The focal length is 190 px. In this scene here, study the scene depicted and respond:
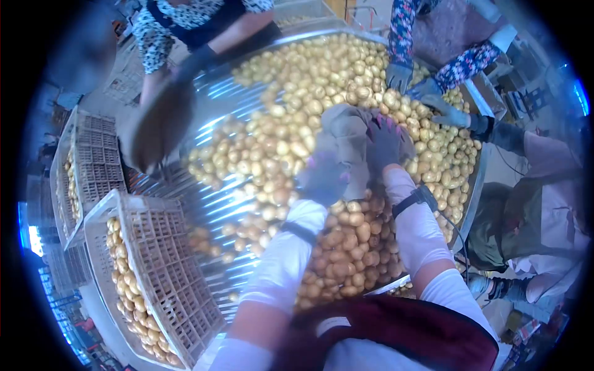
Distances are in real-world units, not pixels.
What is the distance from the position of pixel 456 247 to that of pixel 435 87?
21.49 inches

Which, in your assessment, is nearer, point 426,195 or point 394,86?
point 426,195

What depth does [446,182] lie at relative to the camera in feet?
1.629

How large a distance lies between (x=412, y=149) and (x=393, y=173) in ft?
0.600

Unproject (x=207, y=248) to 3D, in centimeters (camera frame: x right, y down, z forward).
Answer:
(-32.7, 19.1, 54.1)

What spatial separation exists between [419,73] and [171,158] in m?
1.022

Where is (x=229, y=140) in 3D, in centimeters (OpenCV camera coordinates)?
(-24.4, -15.5, 54.8)

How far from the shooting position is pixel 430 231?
307 mm

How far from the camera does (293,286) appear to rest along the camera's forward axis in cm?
29.0

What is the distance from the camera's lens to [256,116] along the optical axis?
559 mm

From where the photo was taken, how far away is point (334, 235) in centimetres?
49.6

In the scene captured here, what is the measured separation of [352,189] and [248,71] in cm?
56.7

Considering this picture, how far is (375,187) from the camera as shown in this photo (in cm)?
49.3

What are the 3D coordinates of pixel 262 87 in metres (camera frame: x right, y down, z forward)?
(-0.158, -0.359, 0.580)

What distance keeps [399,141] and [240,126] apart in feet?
1.578

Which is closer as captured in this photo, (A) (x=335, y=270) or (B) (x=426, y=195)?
(B) (x=426, y=195)

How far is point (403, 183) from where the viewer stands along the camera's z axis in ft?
1.244

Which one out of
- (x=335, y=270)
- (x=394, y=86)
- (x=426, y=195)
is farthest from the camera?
(x=394, y=86)

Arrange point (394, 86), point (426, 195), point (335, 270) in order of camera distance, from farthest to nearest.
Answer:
point (394, 86) > point (335, 270) > point (426, 195)

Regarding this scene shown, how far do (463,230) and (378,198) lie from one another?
14.38 inches

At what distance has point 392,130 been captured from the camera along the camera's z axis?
17.99 inches

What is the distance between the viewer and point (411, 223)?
0.326 metres
